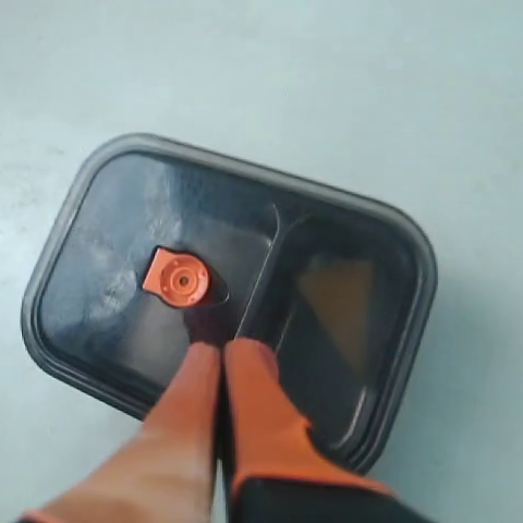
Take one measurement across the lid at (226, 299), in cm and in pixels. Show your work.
Actual size ≈ 23.3 cm
Endpoints: (43, 246), (416, 355)
Apparent size = √((416 - 43)² + (355 - 246)²) = 389 px
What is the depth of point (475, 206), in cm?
35.6
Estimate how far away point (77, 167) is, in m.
0.441
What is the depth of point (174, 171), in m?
0.355
